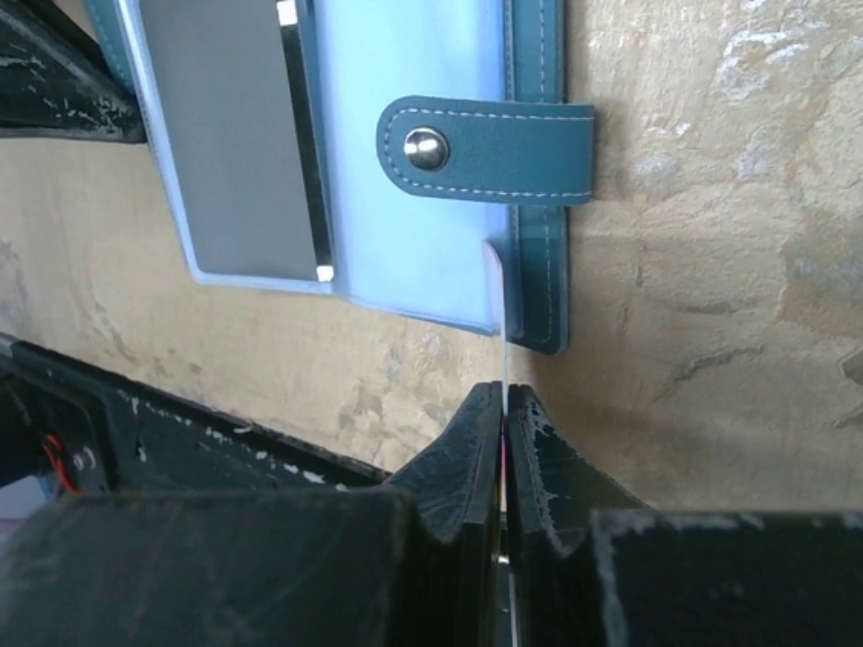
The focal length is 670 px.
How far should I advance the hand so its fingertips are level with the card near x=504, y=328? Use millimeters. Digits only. 26
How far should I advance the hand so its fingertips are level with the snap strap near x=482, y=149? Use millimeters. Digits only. 41
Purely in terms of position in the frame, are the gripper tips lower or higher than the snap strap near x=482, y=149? lower
